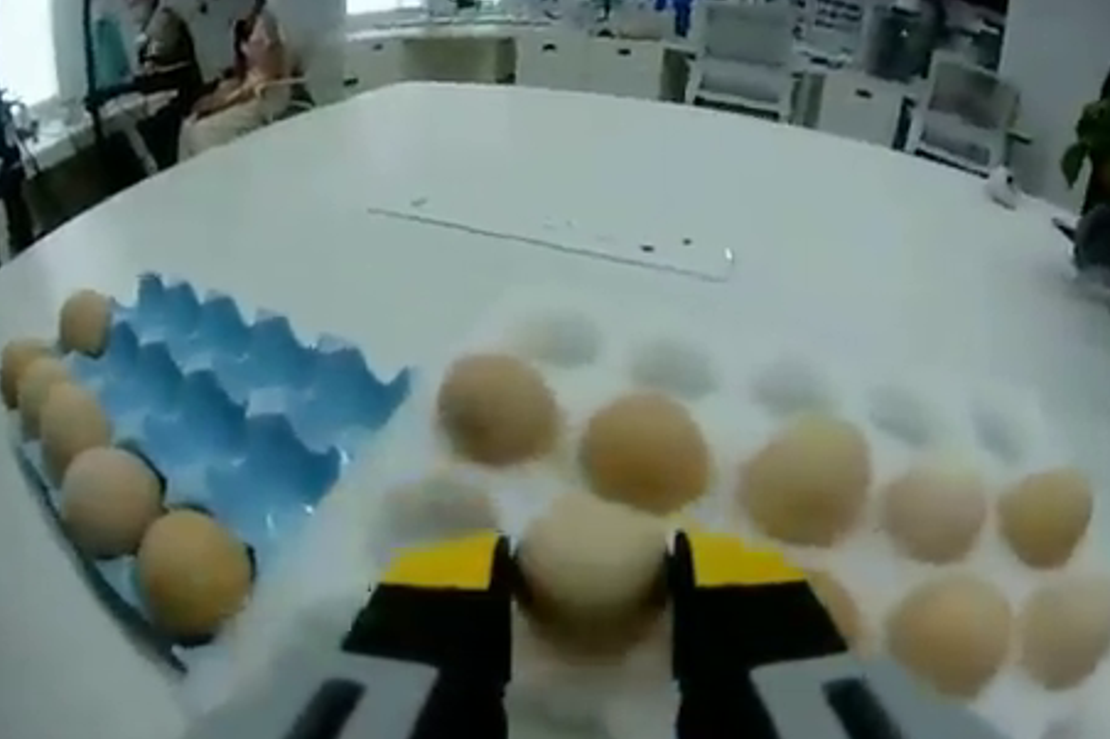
To fit around the smooth tan egg seen at column 497, row 406, the fingers should spread 4.1 cm.
From the viewpoint of this photo, the blue egg tray is 16.6 cm away.
